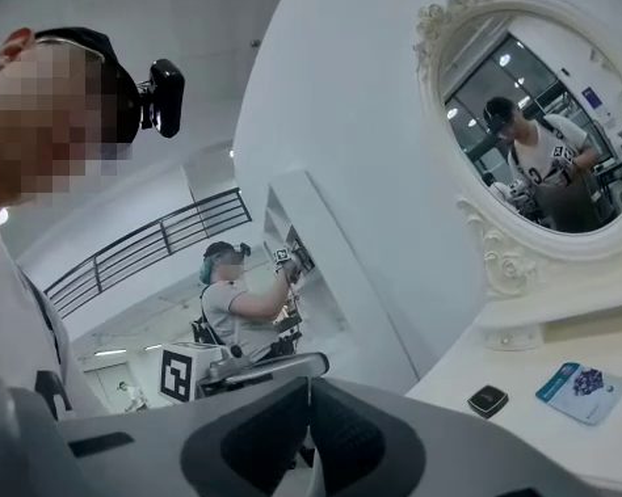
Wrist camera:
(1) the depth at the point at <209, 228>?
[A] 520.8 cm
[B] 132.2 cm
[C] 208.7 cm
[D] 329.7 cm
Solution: D
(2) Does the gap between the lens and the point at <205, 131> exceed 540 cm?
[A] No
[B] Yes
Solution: A
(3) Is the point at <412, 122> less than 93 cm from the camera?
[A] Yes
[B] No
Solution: A
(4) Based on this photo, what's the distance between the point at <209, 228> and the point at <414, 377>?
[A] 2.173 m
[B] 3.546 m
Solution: B
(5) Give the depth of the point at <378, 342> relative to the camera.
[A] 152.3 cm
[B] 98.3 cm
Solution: B
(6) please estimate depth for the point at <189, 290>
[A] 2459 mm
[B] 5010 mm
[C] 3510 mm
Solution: C
